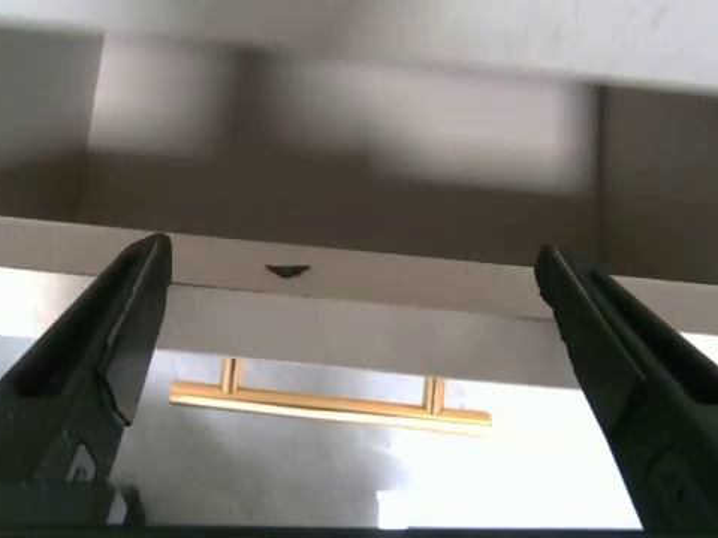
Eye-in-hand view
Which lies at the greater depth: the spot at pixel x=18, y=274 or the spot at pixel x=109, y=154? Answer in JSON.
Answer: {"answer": "spot at pixel x=109, y=154"}
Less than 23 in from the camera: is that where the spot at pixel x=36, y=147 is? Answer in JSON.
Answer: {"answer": true}
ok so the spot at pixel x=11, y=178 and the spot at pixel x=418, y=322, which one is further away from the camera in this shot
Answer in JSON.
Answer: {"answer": "spot at pixel x=11, y=178"}
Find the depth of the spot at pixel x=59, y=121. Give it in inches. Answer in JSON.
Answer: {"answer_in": 11.0}
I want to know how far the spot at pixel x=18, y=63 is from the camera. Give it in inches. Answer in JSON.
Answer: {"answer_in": 9.5}
